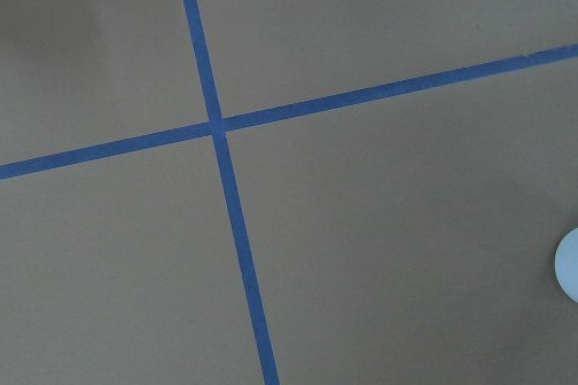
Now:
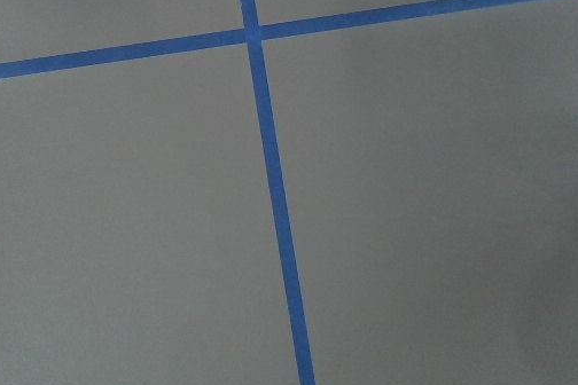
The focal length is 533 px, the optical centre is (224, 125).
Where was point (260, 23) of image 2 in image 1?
[224, 116]
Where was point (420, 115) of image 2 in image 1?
[378, 192]
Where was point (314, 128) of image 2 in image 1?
[280, 212]
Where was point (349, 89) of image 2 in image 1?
[310, 173]
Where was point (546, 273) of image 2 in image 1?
[511, 337]
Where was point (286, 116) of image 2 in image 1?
[252, 201]
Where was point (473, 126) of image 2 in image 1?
[429, 200]
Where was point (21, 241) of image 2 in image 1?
[9, 336]
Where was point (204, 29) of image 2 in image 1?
[171, 124]
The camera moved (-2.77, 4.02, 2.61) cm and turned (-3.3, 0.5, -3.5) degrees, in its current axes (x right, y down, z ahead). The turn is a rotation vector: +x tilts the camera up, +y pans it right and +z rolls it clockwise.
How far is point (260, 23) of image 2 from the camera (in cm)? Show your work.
Match in image 1: (224, 116)
Lens distortion: small
With the camera's turn undone = (224, 116) rotated by (3.3, -0.5, 3.5) degrees = (221, 85)
Shift in y = 85 - 23 = 62 px
Pixels from centre = 85 - 125 = -40 px
Depth = (focal length · move down - pixels from centre · move ahead) / shift = (533 · 4.02 - (-40) · 2.61) / 62 = (2142.66 - (-104.4)) / 62 = 2247.06 / 62 = 36.2 cm
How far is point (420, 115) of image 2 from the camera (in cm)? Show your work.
Match in image 1: (378, 192)
Lens distortion: small
With the camera's turn undone = (378, 192) rotated by (3.3, -0.5, 3.5) degrees = (369, 170)
Shift in y = 170 - 115 = 55 px
Pixels from centre = 170 - 125 = 45 px
Depth = (focal length · move down - pixels from centre · move ahead) / shift = (533 · 4.02 - 45 · 2.61) / 55 = (2142.66 - 117.45) / 55 = 2025.21 / 55 = 36.8 cm
